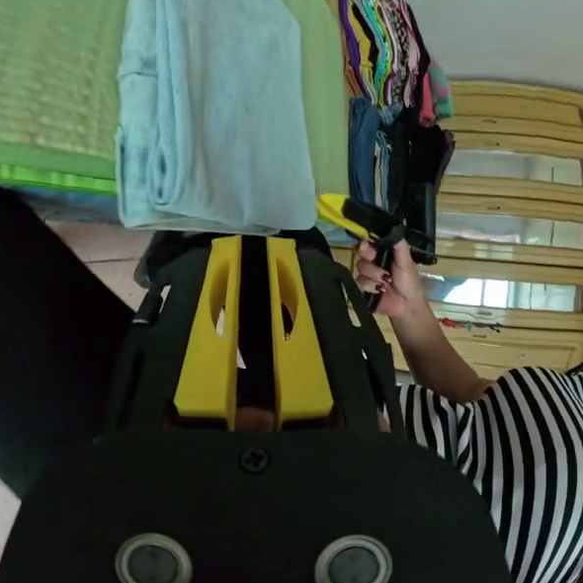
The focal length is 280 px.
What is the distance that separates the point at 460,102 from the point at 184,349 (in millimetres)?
2070

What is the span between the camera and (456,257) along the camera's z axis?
5.300 feet

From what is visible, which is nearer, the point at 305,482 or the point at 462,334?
the point at 305,482

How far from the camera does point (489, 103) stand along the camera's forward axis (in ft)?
4.141

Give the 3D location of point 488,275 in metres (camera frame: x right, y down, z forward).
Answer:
(1.272, -0.063, 1.557)

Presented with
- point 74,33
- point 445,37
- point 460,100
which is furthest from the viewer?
point 460,100

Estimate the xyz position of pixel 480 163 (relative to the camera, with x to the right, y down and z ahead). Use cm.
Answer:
(122.9, -75.1, 142.5)

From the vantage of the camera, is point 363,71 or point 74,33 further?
point 363,71

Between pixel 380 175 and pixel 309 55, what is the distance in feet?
2.512

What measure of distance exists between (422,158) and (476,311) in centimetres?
107.2

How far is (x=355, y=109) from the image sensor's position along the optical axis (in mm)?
867

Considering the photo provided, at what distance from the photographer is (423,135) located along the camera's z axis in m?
1.126

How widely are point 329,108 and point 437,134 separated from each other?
0.772m

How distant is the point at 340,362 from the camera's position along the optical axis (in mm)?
79

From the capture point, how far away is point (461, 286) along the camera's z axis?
64.91 inches

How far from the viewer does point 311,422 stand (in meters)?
0.069

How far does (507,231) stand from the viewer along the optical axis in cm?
145.1

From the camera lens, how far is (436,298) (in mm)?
1723

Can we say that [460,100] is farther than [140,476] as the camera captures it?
Yes

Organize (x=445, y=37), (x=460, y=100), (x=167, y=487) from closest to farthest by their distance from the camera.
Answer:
(x=167, y=487)
(x=445, y=37)
(x=460, y=100)

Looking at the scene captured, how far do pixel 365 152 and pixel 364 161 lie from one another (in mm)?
36

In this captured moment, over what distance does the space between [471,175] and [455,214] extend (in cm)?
28.1

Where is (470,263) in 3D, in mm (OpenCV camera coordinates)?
(1153, -144, 1588)
